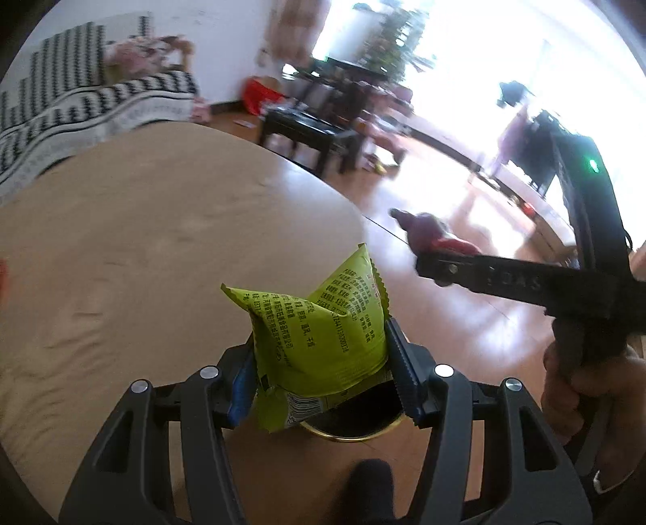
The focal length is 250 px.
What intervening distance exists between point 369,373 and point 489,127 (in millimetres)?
3296

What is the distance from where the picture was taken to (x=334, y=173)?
1.348 meters

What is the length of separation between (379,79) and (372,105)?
6.64 inches

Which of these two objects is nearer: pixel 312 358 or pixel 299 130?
pixel 312 358

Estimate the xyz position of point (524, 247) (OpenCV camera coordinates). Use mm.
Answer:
(1682, -120, 1586)

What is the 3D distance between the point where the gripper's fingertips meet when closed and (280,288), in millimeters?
83

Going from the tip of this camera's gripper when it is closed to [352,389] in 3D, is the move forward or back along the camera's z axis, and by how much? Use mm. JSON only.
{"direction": "back", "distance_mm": 33}

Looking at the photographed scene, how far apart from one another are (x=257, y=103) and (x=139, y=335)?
2.215m

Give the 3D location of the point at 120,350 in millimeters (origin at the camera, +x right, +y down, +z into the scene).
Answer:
(-148, 64, 125)

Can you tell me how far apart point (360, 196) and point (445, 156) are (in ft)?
6.926

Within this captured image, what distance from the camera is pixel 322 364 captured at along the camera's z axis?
88mm

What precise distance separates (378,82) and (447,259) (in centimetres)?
139.2

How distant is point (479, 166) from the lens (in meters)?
2.378

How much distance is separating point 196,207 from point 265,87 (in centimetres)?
204.6

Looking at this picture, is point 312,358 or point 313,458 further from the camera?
point 313,458

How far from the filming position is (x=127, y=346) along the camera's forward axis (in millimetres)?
130

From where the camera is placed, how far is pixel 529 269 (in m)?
0.088

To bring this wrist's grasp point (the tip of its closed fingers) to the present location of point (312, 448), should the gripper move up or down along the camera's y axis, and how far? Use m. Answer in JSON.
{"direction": "down", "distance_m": 0.399}

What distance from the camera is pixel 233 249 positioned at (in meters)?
0.219

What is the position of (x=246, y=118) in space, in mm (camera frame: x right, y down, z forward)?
(-637, -1181, 1729)

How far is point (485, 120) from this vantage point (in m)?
2.143

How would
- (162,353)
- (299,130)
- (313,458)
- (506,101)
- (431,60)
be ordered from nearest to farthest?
(162,353) → (313,458) → (299,130) → (506,101) → (431,60)

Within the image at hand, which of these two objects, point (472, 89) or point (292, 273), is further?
point (472, 89)

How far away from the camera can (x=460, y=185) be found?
6.430 ft

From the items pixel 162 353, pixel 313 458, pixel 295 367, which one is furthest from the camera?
pixel 313 458

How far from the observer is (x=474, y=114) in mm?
2183

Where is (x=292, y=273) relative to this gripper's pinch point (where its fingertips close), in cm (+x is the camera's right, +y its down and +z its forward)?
(-2.8, -2.5, 8.8)
